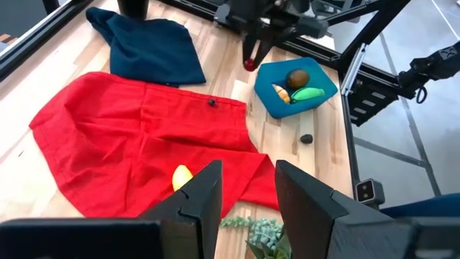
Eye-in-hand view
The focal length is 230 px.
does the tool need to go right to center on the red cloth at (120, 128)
No.
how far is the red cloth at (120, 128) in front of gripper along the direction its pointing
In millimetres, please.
~293 mm.
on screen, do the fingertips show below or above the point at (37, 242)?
Above.
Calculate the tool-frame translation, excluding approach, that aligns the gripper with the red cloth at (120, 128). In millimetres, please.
Left 209 mm; down 81 mm.
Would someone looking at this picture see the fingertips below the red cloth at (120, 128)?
Yes.
